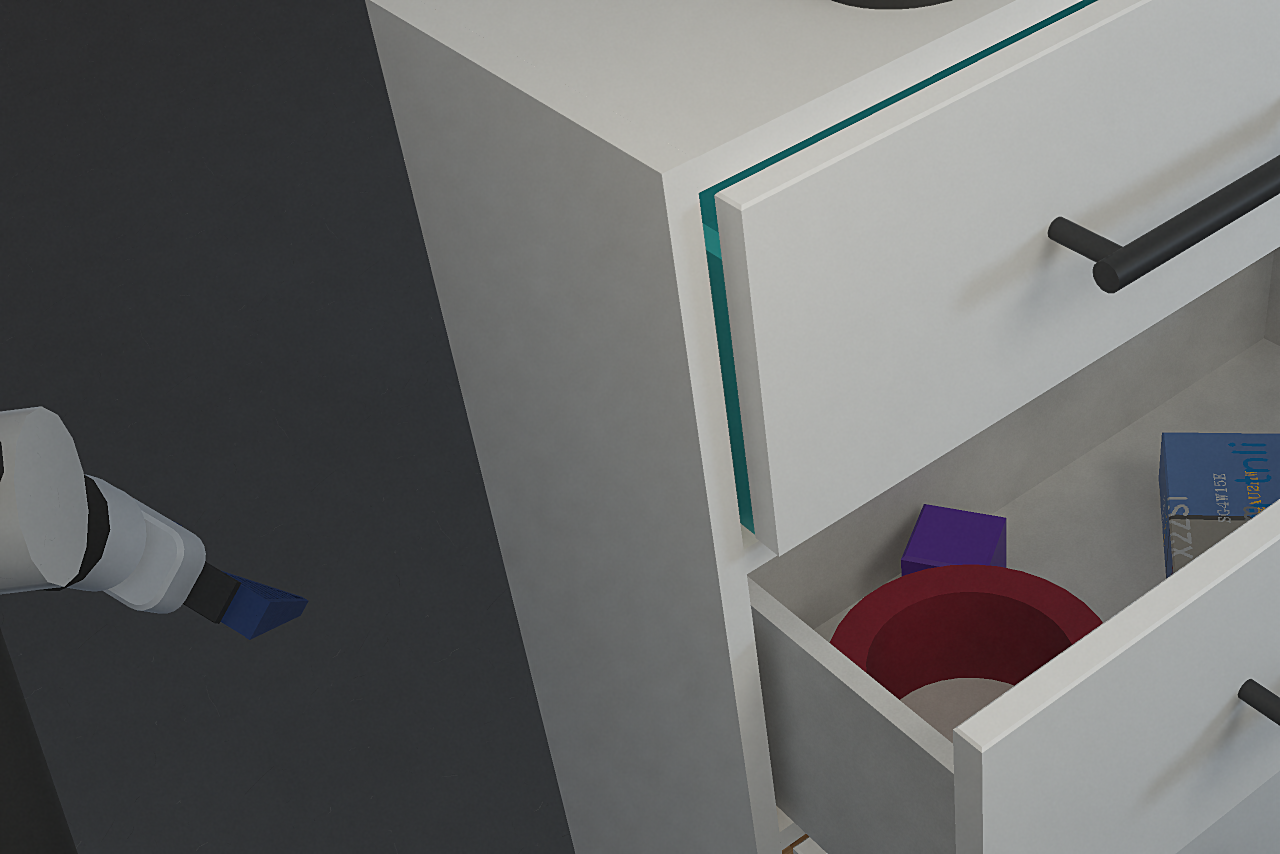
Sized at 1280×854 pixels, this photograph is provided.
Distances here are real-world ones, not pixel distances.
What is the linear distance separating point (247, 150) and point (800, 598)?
1.203 metres

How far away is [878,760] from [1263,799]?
40.6 centimetres

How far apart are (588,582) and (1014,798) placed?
0.198m

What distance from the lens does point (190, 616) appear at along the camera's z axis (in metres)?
1.230

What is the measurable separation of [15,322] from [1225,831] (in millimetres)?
1140

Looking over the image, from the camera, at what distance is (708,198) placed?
2.295ft

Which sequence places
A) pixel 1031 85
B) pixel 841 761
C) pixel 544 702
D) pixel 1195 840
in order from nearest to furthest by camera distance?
pixel 1031 85 < pixel 841 761 < pixel 544 702 < pixel 1195 840

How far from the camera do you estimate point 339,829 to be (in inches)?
41.83

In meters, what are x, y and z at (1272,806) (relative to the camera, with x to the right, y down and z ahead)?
(0.326, 0.196, 0.894)

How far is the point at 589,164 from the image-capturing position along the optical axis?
0.496 m

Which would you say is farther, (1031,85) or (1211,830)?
(1211,830)

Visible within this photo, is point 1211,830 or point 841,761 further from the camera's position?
point 1211,830

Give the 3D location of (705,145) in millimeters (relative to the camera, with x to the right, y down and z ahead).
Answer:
(18, -77, 472)

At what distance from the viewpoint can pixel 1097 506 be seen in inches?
29.82

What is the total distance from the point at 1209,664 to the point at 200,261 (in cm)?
121.9

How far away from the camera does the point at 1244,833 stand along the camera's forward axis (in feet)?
2.915

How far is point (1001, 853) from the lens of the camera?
0.536m

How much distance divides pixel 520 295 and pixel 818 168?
139mm

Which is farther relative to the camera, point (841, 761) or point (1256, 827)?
point (1256, 827)

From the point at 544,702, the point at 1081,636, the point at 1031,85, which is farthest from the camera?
the point at 544,702

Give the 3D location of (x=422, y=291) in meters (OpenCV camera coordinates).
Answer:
(-0.190, -0.118, 1.516)

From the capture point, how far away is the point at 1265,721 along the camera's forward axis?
2.000 feet

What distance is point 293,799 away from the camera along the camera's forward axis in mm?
1086
